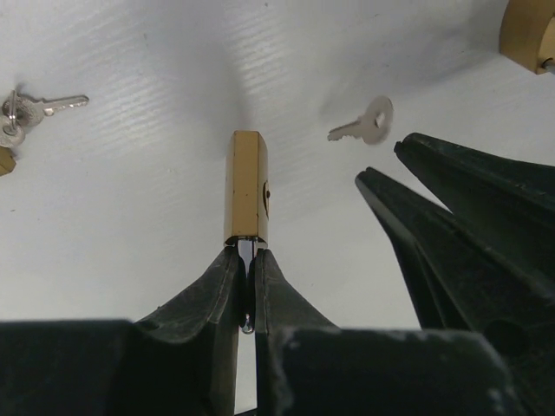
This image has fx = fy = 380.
Tell me how far into the scene the small silver key near (367, 124) sits, measured from the camera. Use metres.
Answer: 0.200 m
Give me the range from the camera to the brass padlock near (246, 185). Use metres.
Answer: 0.132 m
Give me the depth of pixel (173, 201). Use metres.
Answer: 0.208 m
Does pixel (199, 279) lie farther from the camera than pixel (408, 75)? Return a boolean.
Answer: False
